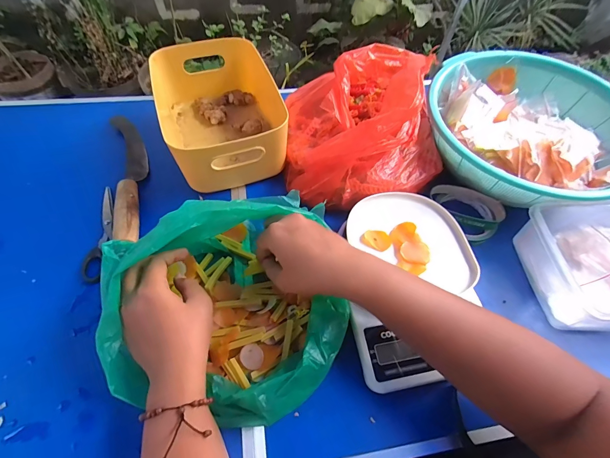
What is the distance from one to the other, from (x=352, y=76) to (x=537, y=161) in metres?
0.280

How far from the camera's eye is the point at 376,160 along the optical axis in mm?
437

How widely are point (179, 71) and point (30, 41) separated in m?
1.831

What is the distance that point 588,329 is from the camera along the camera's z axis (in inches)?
14.92

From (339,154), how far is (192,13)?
5.956 feet

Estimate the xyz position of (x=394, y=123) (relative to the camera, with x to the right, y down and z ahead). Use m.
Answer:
(0.106, -0.125, 0.368)

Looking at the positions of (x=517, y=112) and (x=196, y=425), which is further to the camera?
(x=517, y=112)

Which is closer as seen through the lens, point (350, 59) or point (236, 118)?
point (350, 59)

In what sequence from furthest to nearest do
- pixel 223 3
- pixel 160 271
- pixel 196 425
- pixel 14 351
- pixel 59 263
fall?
pixel 223 3 > pixel 59 263 > pixel 14 351 > pixel 160 271 > pixel 196 425

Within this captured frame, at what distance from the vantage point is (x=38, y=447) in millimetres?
290

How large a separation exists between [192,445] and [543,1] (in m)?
1.849

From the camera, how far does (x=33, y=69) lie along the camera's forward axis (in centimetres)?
128.7

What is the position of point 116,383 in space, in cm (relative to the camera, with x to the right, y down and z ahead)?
(-17.2, 14.2, 28.4)

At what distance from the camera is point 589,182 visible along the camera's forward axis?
42.4 cm

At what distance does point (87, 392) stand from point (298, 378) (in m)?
0.221

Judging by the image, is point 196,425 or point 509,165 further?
point 509,165

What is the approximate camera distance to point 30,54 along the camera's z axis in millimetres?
1299

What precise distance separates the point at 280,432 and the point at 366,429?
3.41 inches

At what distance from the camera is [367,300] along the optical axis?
0.283 metres

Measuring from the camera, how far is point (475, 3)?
1240 mm

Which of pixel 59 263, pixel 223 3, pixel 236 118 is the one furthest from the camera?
pixel 223 3

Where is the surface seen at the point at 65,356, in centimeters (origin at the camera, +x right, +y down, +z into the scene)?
(-26.0, 13.9, 33.6)

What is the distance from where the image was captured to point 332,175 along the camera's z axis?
41.6 cm
